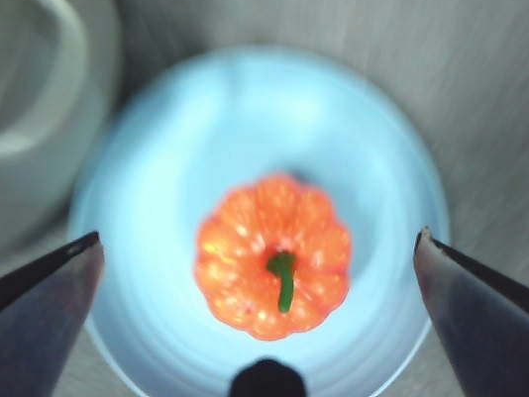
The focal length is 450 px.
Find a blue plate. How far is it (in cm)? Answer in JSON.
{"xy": [231, 117], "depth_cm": 27.6}
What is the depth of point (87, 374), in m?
0.257
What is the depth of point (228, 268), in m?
0.205
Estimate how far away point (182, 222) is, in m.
0.268
